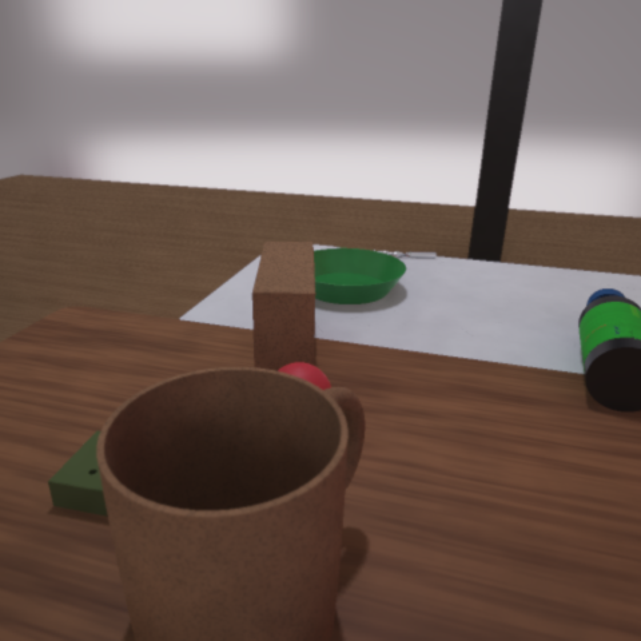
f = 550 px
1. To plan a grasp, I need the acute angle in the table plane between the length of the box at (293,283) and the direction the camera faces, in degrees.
2°
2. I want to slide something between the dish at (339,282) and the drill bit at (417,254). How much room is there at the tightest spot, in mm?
57 mm
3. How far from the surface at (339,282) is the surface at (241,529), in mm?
427 mm
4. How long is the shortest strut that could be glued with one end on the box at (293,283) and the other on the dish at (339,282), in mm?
20 mm
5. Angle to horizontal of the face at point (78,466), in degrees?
0°
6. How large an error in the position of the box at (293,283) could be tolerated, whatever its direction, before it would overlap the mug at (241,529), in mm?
119 mm
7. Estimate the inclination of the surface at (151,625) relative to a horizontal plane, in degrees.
88°
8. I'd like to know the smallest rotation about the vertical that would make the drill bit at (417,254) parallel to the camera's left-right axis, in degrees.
0°
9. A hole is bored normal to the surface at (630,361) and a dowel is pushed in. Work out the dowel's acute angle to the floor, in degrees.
0°
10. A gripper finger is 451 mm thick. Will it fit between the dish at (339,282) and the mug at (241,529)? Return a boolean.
False
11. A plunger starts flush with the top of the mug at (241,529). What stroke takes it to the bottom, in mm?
85 mm
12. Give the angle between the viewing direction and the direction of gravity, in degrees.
66°
